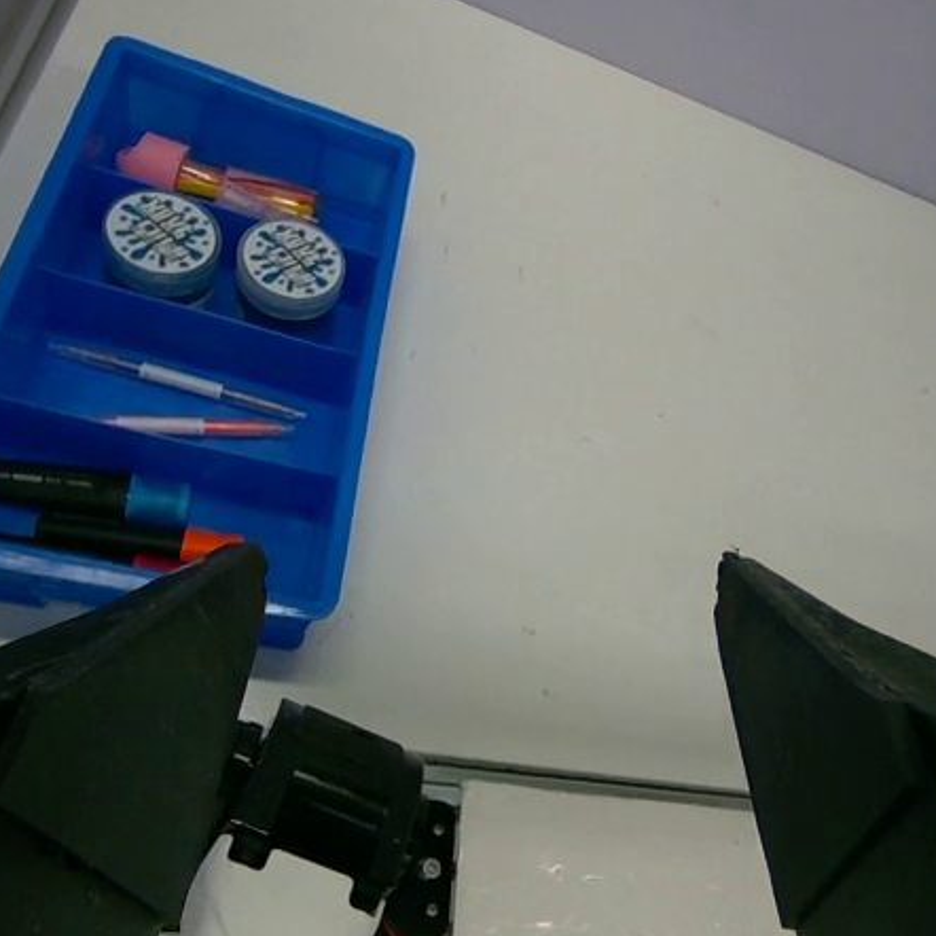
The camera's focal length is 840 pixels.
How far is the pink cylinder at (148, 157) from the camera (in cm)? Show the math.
Physical size ≈ 3.5 cm
Edges: (124, 148), (178, 169)
Apparent size = √((178 − 124)² + (169 − 148)²) = 58 px
Depth = focal length × physical size / apparent size = 840 × 3.5 / 58 = 50.7 cm
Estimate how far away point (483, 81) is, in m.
0.762
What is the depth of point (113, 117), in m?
0.515
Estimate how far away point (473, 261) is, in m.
0.661
